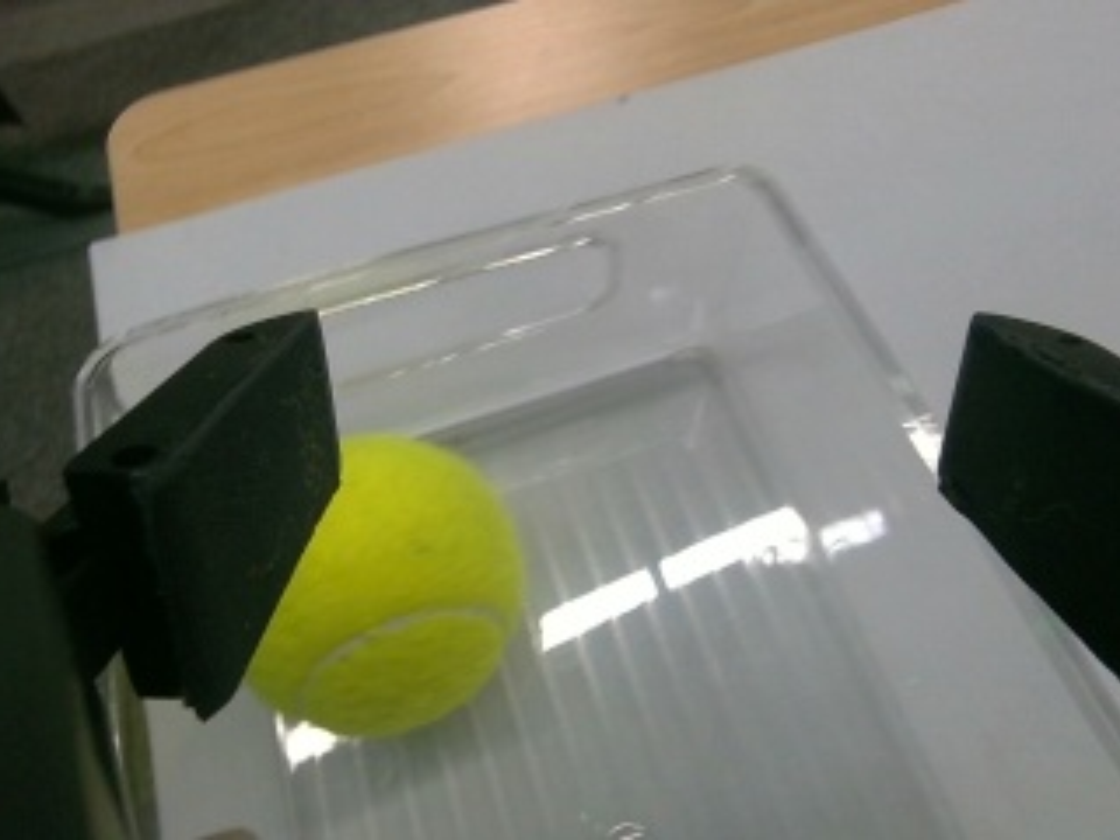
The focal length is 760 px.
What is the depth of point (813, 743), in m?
0.191
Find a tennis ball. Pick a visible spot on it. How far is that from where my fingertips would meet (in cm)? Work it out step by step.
Where the fingertips would meet: pixel (624, 387), depth ≈ 10.8 cm
Tennis ball: pixel (397, 607), depth ≈ 15.6 cm
Forward = object depth − fingertip depth = 15.6 − 10.8 = 4.8 cm
Right of the fingertips ≈ -4.5 cm
Down from the fingertips ≈ 4.3 cm
Distance = √(forward² + right² + down²) = √(4.8² + (-4.5)² + 4.3²) = 7.9 cm
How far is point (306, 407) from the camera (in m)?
0.092
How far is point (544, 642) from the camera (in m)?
0.203
